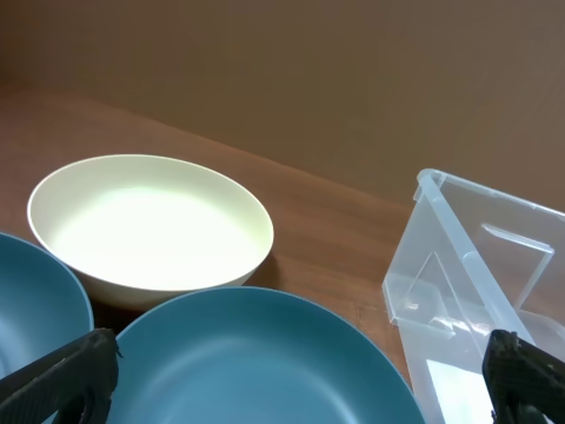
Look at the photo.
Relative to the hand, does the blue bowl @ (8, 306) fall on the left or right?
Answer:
left
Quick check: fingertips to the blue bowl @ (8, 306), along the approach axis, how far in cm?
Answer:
13.1 centimeters
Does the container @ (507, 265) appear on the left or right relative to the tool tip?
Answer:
right
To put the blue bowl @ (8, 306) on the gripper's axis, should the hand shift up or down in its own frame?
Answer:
down
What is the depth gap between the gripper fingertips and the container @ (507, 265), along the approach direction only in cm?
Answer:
30.4 centimeters
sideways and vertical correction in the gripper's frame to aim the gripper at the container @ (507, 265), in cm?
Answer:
24.1 centimeters to the right, then 18.0 centimeters down
